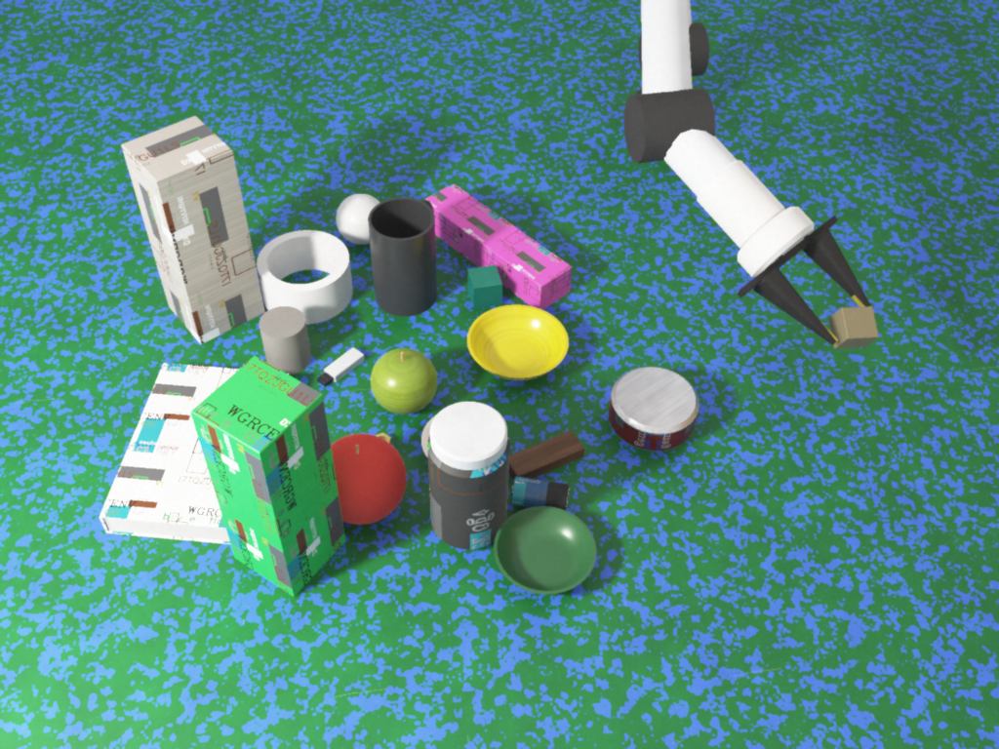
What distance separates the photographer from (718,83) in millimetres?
1438

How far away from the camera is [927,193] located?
1284 mm

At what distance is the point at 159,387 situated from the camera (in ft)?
3.318

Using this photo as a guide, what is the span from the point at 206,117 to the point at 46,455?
0.556 metres

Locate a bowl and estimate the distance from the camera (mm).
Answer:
(544,550), 923 mm

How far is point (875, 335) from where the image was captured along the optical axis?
93.9 cm

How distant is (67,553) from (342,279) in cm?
38.1

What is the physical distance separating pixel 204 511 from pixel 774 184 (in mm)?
788

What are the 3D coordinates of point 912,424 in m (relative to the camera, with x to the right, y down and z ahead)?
(0.409, 0.050, 1.035)

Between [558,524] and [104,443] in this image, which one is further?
[104,443]

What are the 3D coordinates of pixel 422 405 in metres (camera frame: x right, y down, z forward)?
(-0.074, 0.030, 1.006)

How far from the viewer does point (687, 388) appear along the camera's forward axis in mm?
1013

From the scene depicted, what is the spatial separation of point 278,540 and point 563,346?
373 mm

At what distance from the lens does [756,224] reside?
952 mm

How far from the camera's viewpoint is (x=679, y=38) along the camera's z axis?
1047 mm

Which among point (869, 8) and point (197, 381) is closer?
point (197, 381)

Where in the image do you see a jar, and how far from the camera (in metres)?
(468, 474), 0.840 metres

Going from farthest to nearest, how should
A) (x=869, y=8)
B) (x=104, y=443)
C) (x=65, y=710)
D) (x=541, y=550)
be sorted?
(x=869, y=8), (x=104, y=443), (x=541, y=550), (x=65, y=710)

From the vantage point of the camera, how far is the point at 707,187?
96.7cm
